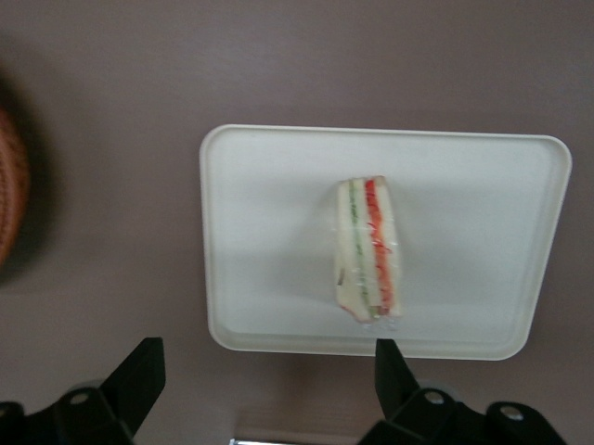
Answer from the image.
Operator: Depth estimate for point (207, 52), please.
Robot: About 35.1 cm.
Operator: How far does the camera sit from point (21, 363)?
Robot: About 46.7 cm.
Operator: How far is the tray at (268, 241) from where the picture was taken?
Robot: About 40.7 cm.
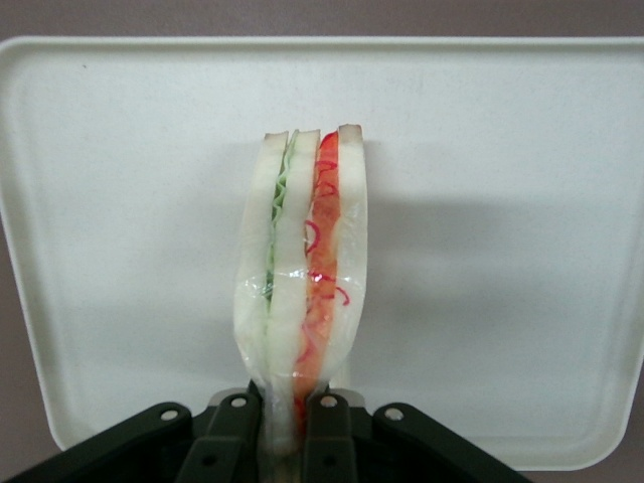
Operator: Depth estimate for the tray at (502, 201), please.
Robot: About 22.3 cm.
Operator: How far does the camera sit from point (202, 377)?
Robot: About 25.8 cm.
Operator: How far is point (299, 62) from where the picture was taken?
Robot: About 20.5 cm.
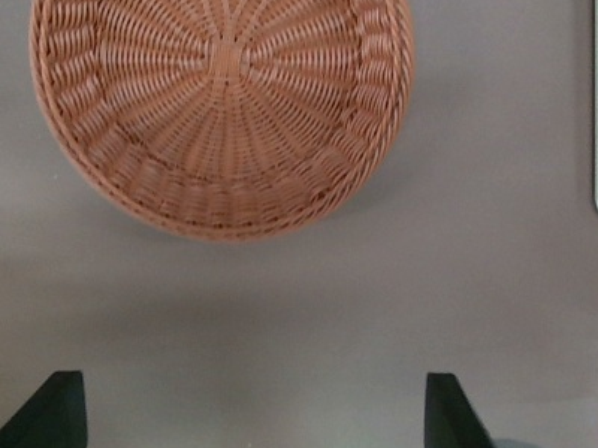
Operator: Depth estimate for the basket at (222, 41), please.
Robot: About 47.0 cm.
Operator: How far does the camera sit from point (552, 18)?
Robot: About 48.3 cm.
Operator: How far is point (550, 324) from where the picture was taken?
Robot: About 60.3 cm.
